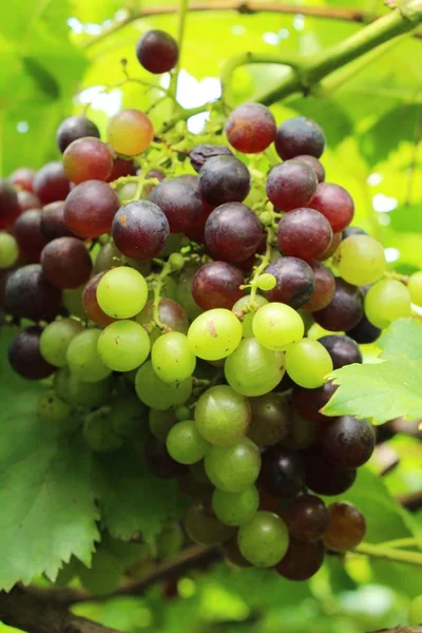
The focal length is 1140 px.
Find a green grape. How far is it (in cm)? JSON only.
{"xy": [223, 416], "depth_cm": 34.5}
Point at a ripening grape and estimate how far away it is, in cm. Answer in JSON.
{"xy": [360, 260], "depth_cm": 37.3}
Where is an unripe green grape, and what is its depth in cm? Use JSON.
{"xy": [264, 539], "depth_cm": 36.7}
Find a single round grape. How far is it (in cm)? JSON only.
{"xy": [253, 368], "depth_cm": 34.1}
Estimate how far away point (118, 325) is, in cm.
35.0
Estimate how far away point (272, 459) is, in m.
0.370
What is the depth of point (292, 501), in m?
0.377
